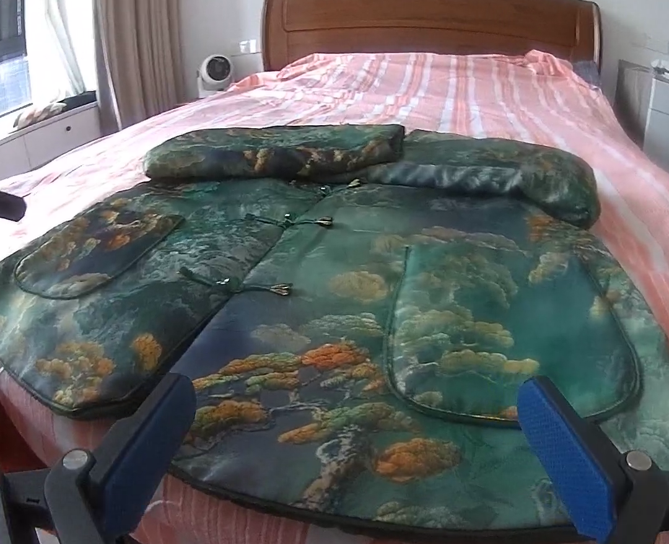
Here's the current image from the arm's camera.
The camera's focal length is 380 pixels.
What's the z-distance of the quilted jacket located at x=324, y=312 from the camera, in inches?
That's 8.7 inches.
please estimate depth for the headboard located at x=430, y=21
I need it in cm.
The headboard located at x=430, y=21 sits about 161.6 centimetres away.
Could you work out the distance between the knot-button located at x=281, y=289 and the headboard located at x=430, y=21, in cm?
About 196.3 centimetres.
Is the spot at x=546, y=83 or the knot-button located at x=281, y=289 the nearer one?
The knot-button located at x=281, y=289 is nearer.
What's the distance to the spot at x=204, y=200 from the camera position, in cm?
About 37.4 centimetres from the camera.
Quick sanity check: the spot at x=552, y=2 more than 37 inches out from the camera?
yes
